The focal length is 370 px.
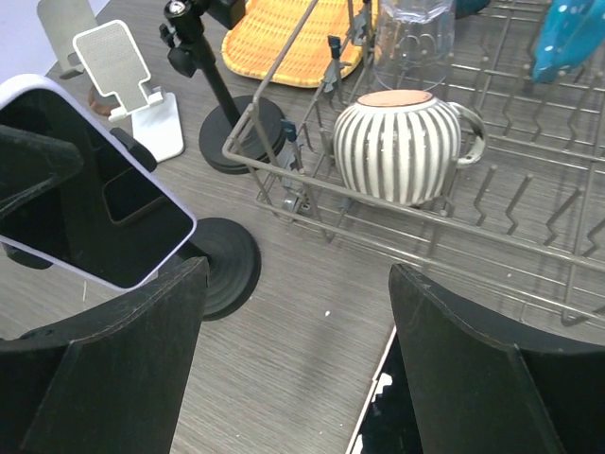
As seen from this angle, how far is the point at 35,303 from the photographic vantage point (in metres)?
0.42

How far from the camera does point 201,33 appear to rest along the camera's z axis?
12.81 inches

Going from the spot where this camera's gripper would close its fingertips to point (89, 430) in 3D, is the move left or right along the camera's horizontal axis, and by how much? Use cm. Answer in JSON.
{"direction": "left", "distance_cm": 4.0}

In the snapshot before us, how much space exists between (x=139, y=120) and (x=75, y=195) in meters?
0.35

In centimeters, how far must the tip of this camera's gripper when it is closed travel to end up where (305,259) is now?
23.4

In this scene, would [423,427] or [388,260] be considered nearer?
[423,427]

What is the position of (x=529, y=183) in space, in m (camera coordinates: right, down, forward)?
(0.227, -0.043, 0.369)

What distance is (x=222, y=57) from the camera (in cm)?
53.2

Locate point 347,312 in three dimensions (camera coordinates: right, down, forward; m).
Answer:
(0.041, 0.082, 0.353)

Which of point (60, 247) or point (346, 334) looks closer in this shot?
point (60, 247)

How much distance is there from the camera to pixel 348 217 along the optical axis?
358 mm

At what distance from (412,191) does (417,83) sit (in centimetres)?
16.5

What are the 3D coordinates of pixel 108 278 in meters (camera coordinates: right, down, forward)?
(-0.128, 0.034, 0.241)

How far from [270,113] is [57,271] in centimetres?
31.8

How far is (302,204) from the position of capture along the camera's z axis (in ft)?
1.22

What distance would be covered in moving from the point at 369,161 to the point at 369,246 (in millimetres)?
125

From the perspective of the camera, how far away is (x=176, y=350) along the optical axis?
11.5 centimetres

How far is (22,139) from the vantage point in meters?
0.15

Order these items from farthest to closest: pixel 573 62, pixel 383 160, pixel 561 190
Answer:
1. pixel 561 190
2. pixel 573 62
3. pixel 383 160

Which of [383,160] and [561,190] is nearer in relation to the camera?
[383,160]

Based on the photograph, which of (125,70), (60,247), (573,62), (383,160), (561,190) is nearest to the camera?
(60,247)

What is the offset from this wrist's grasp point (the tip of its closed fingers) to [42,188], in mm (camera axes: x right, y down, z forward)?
(-110, -34, 8)

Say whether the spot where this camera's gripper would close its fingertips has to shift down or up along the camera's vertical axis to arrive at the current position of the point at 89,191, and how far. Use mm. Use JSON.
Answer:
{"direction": "up", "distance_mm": 37}

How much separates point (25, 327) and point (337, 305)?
35.3 centimetres

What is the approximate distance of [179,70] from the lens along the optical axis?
1.079ft

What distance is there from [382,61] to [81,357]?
39.4cm

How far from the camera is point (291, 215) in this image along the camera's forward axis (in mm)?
360
